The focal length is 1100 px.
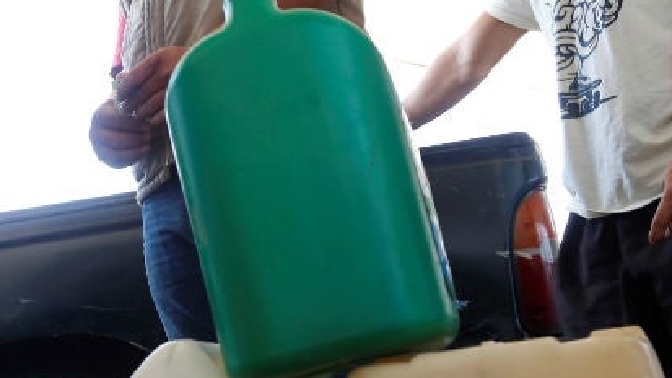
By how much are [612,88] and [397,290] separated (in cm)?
108

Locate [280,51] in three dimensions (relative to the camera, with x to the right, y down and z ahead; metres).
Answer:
(-0.05, -0.13, 1.05)

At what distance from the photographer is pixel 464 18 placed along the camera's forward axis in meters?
12.1

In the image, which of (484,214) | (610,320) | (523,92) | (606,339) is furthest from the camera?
(523,92)

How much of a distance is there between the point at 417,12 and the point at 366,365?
10727mm

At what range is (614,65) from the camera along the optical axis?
1964mm

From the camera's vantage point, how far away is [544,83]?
14.8 metres

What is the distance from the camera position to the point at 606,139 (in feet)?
6.44

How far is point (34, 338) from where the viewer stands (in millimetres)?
2723

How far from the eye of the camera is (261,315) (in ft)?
3.28

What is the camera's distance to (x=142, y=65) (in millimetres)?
1571

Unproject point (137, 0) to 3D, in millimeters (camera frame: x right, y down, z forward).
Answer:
(-355, -337, 1939)

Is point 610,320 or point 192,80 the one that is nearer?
point 192,80

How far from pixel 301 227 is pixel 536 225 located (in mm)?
1527

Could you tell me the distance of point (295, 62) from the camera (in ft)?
3.43

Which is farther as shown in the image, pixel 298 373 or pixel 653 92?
pixel 653 92

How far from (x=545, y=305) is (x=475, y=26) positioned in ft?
2.00

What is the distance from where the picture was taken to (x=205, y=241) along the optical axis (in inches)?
41.9

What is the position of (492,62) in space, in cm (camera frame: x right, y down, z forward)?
(32, -26, 231)

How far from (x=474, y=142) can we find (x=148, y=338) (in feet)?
3.01

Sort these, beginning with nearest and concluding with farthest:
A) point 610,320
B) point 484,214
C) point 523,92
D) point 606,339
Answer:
point 606,339, point 610,320, point 484,214, point 523,92

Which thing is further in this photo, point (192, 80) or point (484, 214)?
point (484, 214)

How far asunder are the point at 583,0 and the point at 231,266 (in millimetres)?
1213
